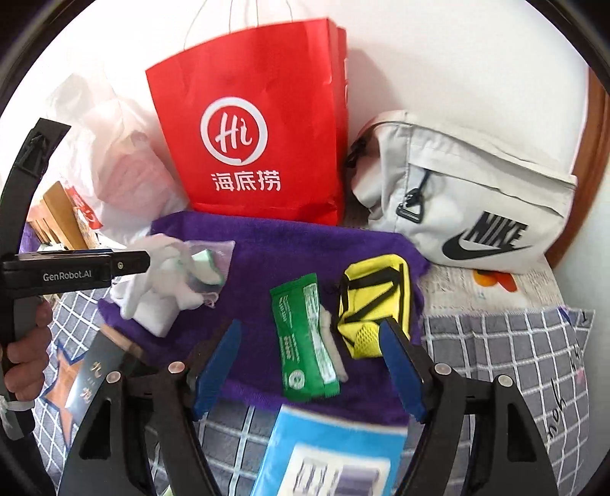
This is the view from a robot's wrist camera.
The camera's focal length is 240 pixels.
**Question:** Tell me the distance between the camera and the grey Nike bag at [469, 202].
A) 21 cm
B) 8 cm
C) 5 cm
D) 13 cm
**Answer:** A

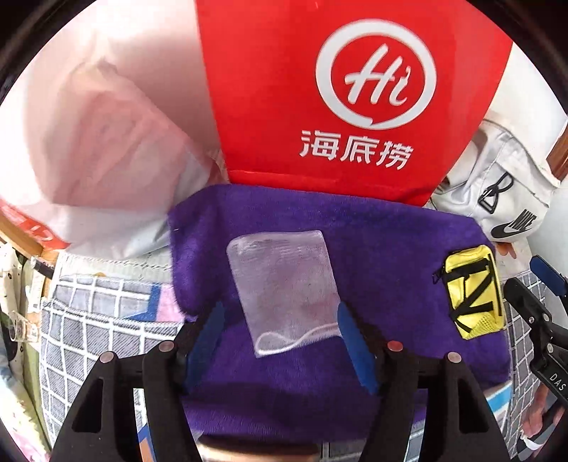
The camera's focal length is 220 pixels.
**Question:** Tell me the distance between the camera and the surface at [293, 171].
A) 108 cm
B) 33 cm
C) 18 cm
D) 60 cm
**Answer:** C

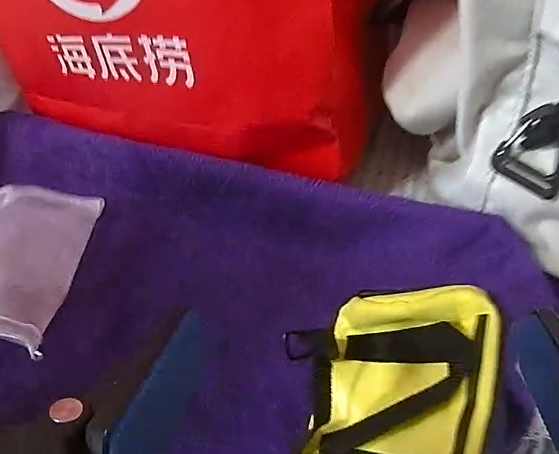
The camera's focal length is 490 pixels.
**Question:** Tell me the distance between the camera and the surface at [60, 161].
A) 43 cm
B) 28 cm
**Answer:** B

